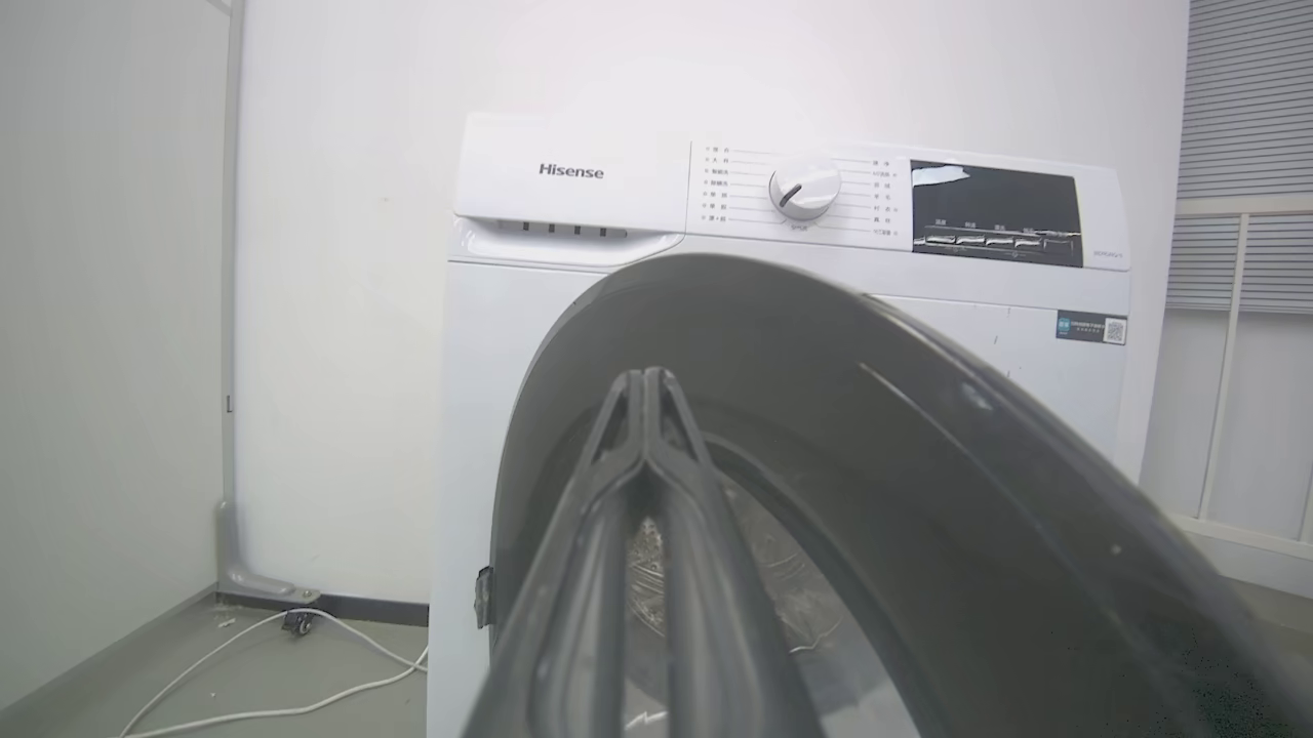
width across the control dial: 5.7 centimetres
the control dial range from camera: 41.1 centimetres
